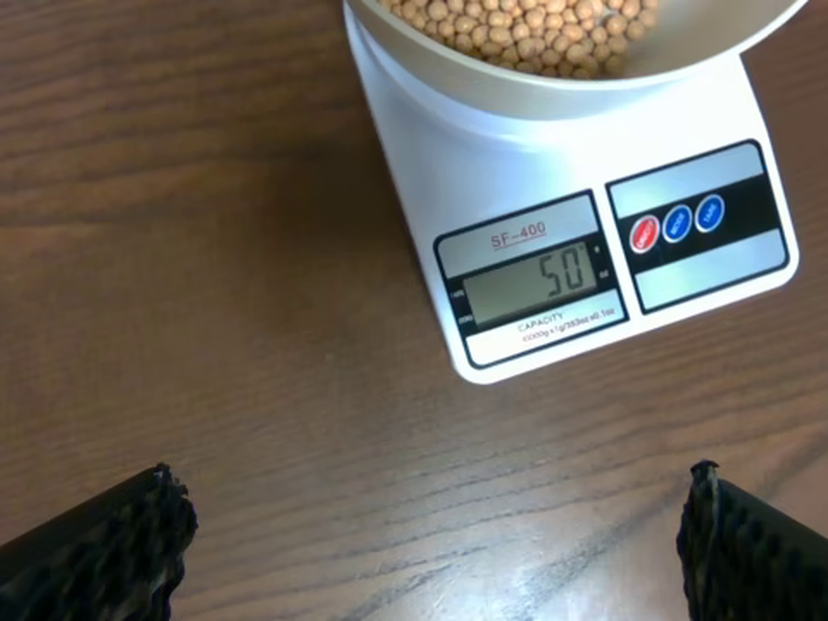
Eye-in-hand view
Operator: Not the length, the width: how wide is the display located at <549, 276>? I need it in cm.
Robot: 1.9 cm
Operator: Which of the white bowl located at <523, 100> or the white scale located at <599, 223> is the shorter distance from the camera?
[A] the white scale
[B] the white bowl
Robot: B
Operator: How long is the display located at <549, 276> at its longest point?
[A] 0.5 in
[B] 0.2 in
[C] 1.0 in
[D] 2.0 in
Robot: D
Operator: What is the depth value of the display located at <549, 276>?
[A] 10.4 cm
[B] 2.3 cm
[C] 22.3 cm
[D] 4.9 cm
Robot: C
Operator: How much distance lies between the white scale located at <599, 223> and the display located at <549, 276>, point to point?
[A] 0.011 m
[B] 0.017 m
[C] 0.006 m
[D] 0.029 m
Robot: D
